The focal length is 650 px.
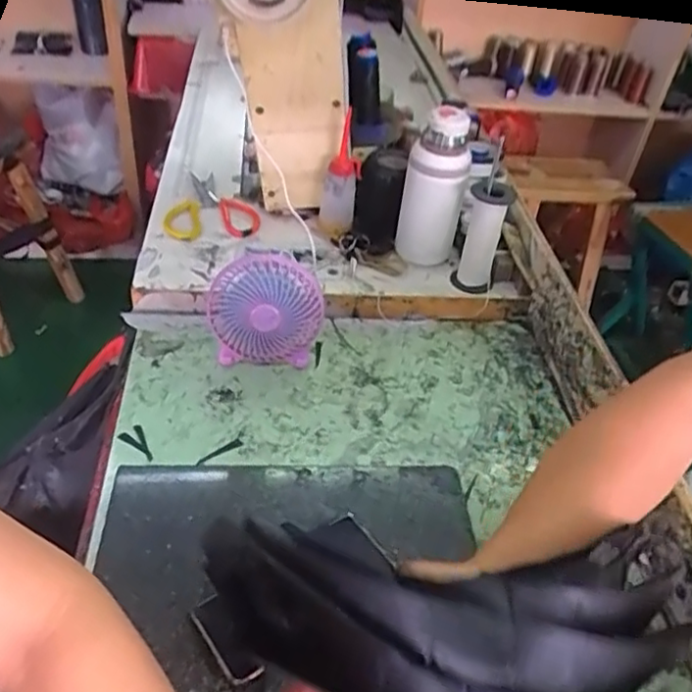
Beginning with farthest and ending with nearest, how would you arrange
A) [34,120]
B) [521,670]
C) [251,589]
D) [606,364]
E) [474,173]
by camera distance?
[34,120], [474,173], [606,364], [251,589], [521,670]

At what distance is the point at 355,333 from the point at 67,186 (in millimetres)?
1496

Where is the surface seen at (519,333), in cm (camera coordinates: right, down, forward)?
(23.9, -1.7, 90.1)

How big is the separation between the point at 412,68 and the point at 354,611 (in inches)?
57.68

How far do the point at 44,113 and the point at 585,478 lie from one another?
2032mm

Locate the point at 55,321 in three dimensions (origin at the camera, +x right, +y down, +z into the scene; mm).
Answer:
(-863, -71, 1938)

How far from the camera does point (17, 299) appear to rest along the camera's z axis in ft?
6.38

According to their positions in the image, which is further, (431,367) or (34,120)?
(34,120)

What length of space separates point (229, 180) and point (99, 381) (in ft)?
1.39

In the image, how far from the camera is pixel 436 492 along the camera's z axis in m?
0.64

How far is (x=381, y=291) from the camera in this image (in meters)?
0.88

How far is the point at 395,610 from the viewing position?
1.180 feet

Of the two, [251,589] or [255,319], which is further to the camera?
[255,319]

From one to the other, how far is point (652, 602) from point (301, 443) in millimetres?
392

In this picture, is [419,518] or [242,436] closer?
[419,518]

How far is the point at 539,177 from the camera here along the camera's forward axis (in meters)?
1.79

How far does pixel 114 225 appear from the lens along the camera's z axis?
2.00 m

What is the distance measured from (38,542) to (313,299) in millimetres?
484

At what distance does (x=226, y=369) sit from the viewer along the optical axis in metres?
0.79

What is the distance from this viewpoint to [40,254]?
2001 mm

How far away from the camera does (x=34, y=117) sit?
203.7 cm

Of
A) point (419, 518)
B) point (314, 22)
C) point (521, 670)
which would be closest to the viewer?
point (521, 670)

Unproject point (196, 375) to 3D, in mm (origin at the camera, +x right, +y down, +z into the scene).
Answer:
(-179, 36, 783)
